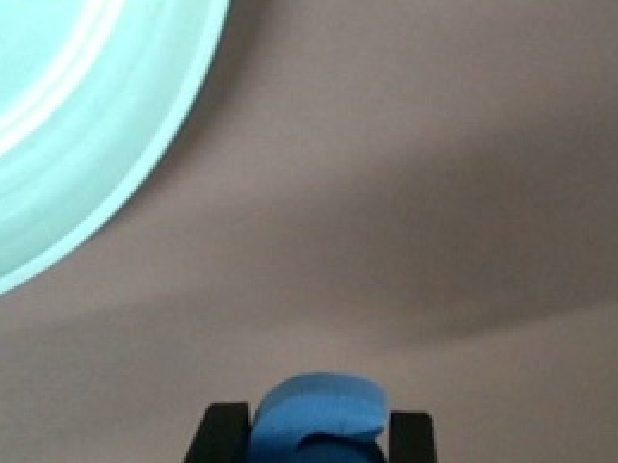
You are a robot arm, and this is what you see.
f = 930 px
Q: Estimate the camera's range to the green plate near (168,99). Report lengths in inches.
A: 7.2 inches.
Q: i need the depth for the spot at pixel (84,263)
Report lengths in inches.
A: 9.0 inches.
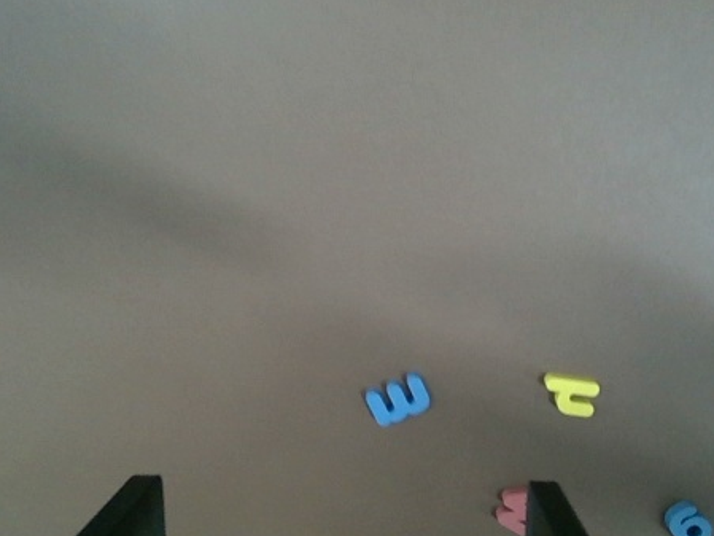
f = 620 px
Q: Estimate the camera's range to the spot at pixel (608,444). Report lengths in inches.
A: 15.5 inches.
Q: i need the depth for the e-like letter near (398,400)
Report lengths in inches.
A: 15.1 inches.
